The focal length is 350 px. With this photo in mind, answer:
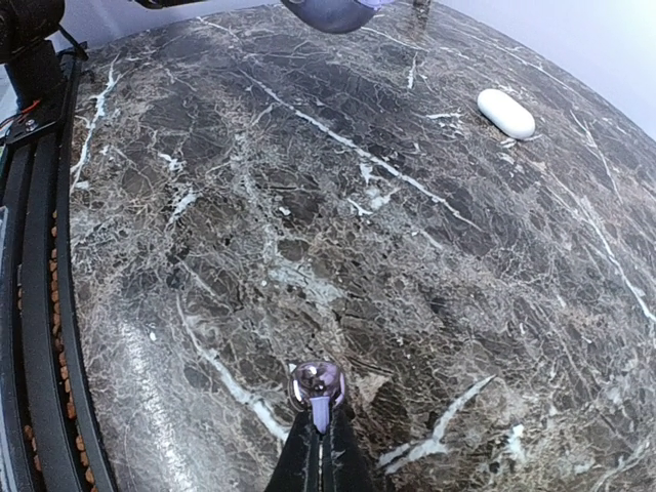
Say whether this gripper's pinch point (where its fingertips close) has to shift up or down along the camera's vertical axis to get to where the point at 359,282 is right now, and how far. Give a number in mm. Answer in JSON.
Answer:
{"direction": "up", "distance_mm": 33}

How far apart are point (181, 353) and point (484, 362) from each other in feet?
0.488

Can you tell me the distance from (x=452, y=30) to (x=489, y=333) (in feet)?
1.741

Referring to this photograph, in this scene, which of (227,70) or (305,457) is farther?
(227,70)

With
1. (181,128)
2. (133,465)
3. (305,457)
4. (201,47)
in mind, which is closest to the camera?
(305,457)

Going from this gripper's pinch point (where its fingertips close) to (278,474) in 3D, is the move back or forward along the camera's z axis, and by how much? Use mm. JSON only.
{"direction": "back", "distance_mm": 31}

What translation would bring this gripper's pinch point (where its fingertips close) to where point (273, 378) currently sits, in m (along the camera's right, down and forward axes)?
(-0.021, 0.008, 0.057)

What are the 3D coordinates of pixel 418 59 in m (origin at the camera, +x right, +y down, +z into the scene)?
(0.122, -0.226, 0.374)

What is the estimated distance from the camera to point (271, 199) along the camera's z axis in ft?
0.712

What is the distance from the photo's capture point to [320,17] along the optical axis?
0.445 ft

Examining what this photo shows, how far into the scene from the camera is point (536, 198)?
0.768 feet

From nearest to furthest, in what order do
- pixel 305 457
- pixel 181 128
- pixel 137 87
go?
1. pixel 305 457
2. pixel 181 128
3. pixel 137 87

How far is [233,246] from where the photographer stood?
194 millimetres

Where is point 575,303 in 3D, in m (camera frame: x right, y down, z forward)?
(0.162, 0.036, 0.178)

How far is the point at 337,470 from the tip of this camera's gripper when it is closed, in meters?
0.031

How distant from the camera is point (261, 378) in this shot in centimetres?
15.0

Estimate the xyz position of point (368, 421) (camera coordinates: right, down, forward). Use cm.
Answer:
(2.2, 7.6, 14.0)

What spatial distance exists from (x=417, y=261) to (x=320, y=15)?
0.452ft

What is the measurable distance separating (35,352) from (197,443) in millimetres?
108

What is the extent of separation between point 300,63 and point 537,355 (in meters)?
0.345

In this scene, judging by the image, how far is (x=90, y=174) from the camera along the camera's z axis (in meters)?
0.227

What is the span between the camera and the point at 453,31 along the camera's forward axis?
477mm

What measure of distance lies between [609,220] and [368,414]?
0.849 feet

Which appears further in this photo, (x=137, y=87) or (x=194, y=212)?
(x=137, y=87)

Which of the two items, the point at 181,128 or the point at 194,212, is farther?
the point at 181,128

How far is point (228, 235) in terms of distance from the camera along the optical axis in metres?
0.198

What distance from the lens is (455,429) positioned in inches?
5.40
